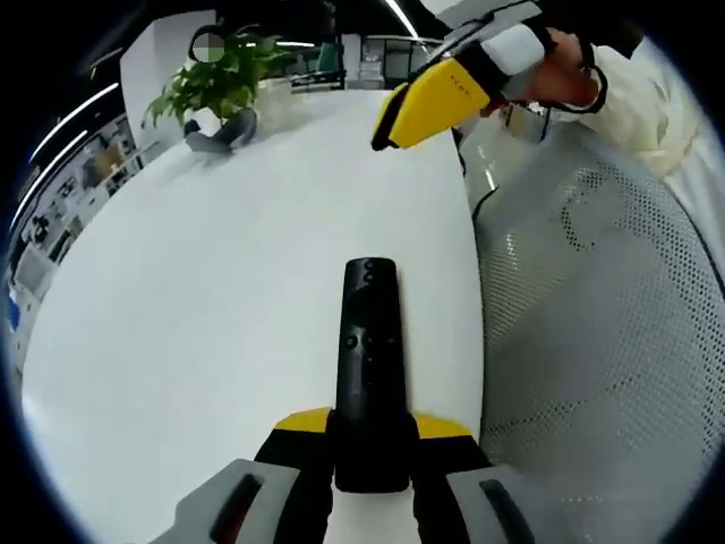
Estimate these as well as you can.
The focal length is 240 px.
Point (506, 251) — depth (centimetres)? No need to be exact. 18 centimetres.
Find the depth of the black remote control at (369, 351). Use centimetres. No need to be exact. 12 centimetres.
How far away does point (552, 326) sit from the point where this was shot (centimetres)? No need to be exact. 12 centimetres.
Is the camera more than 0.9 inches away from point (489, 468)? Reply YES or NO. YES.
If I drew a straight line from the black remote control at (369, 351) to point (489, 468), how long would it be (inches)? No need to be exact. 3 inches.
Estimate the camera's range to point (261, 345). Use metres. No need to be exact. 0.15 metres.
